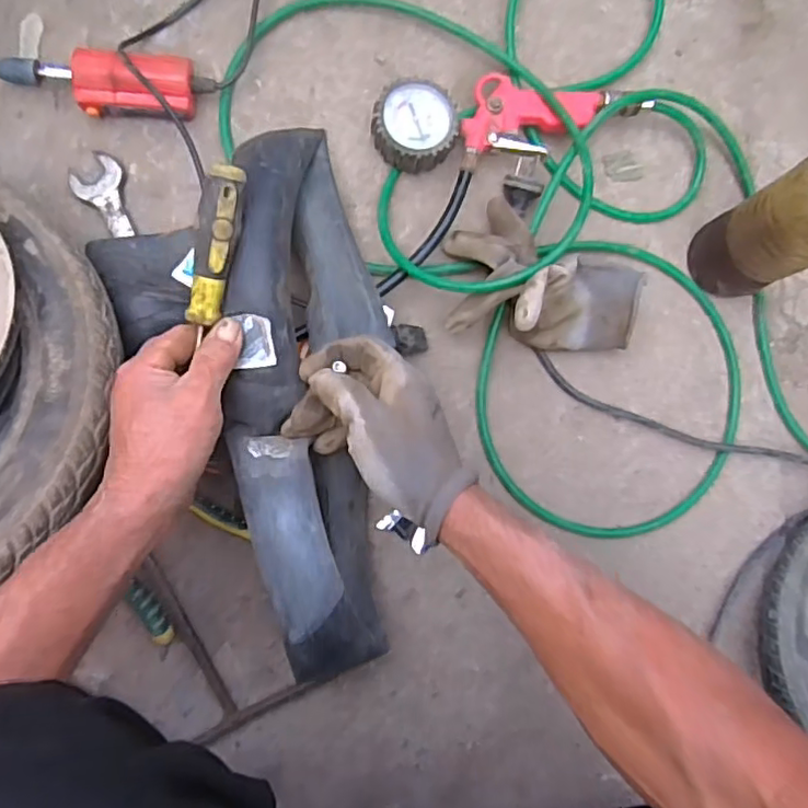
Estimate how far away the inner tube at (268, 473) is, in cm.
47.7
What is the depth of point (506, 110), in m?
0.554
